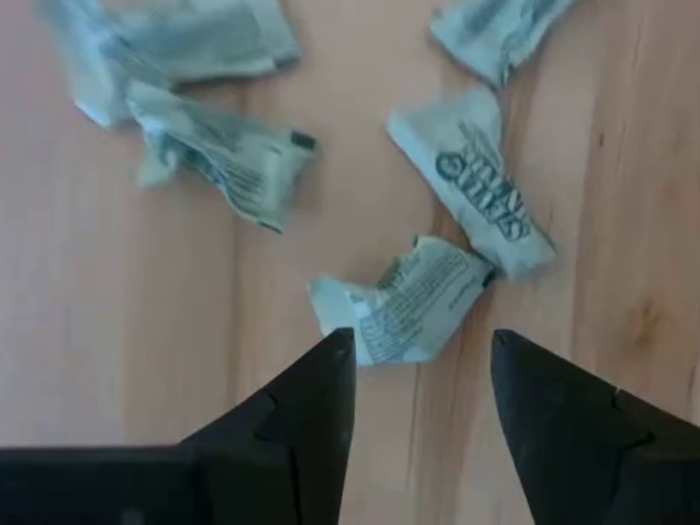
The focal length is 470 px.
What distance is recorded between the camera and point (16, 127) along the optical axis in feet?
0.447

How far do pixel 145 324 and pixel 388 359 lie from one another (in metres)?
0.072

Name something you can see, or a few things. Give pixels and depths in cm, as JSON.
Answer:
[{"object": "crumpled sachet", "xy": [400, 304], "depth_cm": 12.7}]

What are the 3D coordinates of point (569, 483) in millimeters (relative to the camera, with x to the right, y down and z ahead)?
(33, 33, 69)

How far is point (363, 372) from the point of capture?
140 mm

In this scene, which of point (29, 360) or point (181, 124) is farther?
point (29, 360)

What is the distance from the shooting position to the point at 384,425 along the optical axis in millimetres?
142

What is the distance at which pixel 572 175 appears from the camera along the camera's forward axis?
0.425ft

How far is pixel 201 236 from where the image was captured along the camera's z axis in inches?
5.41

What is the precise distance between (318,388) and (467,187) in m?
0.072

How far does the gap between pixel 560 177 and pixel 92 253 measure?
0.135 m

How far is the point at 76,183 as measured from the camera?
0.137 m

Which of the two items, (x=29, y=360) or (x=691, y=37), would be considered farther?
(x=29, y=360)

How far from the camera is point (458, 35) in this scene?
12.5 cm

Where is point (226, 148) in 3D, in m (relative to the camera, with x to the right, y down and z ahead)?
(-0.032, -0.030, 0.127)

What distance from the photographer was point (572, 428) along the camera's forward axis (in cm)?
6.8

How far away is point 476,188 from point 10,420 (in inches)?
6.02
